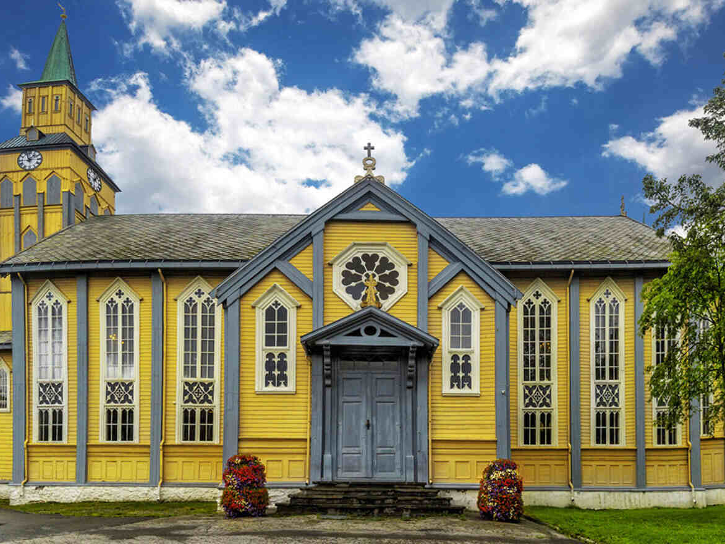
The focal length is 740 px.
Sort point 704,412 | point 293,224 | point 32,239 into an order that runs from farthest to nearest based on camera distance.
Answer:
point 32,239 > point 293,224 > point 704,412

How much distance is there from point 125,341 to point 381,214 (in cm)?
863

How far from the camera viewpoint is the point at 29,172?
32.0m

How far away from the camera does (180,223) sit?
979 inches

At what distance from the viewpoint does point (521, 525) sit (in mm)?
15617

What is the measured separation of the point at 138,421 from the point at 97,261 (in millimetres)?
4724

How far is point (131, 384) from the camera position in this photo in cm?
2130

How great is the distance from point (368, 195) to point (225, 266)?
5.03m

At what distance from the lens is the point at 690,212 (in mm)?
15972

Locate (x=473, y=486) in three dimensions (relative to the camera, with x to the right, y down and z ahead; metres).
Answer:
(2.65, 5.13, 17.70)

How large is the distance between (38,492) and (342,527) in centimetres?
1101

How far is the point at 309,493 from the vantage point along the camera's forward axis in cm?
1692

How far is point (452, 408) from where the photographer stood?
712 inches

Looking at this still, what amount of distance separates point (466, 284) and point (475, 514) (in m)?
5.48

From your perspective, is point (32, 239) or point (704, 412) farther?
point (32, 239)

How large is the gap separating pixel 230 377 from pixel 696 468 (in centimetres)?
1349

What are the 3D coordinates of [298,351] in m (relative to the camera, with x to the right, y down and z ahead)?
(-1.60, 1.98, 18.34)

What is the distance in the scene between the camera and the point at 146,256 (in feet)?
69.3

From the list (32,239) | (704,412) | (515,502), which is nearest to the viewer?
(515,502)

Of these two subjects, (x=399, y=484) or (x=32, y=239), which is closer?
(x=399, y=484)

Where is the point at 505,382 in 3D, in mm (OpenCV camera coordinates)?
(3483, 2707, 18056)

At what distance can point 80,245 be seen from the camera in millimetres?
22404

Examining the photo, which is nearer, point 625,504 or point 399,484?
point 399,484
